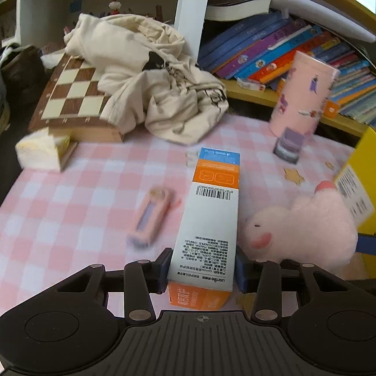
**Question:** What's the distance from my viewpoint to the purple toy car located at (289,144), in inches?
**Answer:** Roughly 11.5 inches.

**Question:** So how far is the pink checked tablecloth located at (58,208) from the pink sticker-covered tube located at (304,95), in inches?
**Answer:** Roughly 14.8 inches.

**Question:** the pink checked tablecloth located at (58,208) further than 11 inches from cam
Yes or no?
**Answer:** No.

